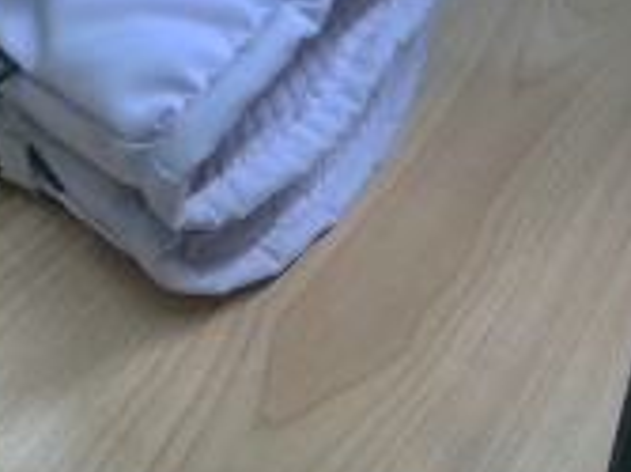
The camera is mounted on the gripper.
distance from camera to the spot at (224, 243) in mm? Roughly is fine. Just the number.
153

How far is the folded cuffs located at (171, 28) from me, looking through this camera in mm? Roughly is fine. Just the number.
128

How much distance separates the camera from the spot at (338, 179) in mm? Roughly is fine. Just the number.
181

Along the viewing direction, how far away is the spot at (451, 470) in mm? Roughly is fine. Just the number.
143

